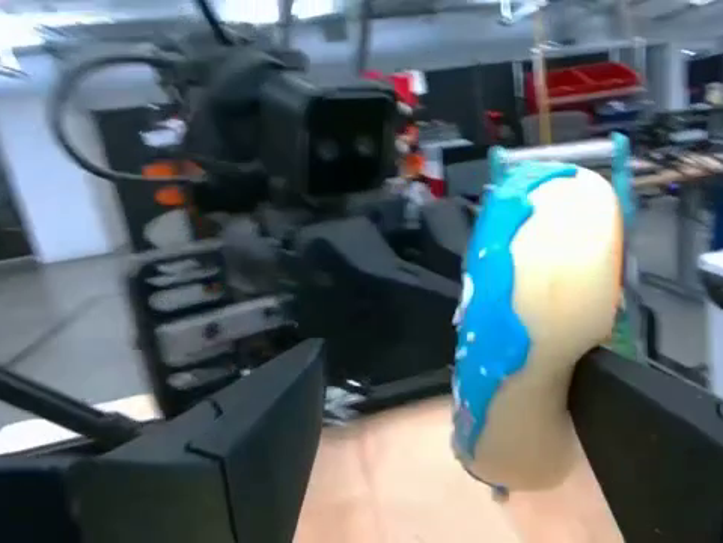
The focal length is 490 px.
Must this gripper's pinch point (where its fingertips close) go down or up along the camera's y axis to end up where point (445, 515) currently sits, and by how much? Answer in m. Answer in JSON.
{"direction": "down", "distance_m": 0.166}

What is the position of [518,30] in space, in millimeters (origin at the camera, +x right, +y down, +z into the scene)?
(1541, -2350, 4641)

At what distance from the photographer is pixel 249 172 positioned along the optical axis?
9.98 inches

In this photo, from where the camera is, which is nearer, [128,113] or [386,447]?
[386,447]

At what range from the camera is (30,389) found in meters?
0.46

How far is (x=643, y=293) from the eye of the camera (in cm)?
269.3

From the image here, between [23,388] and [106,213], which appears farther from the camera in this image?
[106,213]

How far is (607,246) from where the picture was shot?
9.2cm

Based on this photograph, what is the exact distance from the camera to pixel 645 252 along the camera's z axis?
3.10 meters

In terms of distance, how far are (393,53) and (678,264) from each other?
3.12 metres

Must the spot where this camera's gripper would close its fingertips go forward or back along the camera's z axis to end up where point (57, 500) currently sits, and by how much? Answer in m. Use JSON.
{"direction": "back", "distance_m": 0.071}

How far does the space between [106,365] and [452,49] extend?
12.933 feet

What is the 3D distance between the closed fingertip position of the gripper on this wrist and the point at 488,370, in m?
0.01

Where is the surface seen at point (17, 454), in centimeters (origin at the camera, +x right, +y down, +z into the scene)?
(-36.5, 19.5, 54.0)

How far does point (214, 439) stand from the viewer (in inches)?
2.51

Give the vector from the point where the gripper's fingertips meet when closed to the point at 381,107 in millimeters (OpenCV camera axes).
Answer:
(-9, -91, 105)

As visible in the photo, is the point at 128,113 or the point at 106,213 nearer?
the point at 128,113

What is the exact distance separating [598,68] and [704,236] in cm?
228.8

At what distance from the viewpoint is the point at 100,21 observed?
407.2cm

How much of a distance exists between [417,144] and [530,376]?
209.6 cm

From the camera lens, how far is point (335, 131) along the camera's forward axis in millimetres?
206

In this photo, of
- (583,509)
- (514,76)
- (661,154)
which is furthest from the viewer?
(514,76)

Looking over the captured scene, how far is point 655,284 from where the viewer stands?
2.75 m

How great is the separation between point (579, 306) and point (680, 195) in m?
2.99

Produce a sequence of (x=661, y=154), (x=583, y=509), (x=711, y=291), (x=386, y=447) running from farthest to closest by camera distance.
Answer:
(x=661, y=154) → (x=711, y=291) → (x=386, y=447) → (x=583, y=509)

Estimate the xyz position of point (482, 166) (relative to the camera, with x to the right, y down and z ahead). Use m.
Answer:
(0.517, -0.444, 2.036)

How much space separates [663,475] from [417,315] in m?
0.09
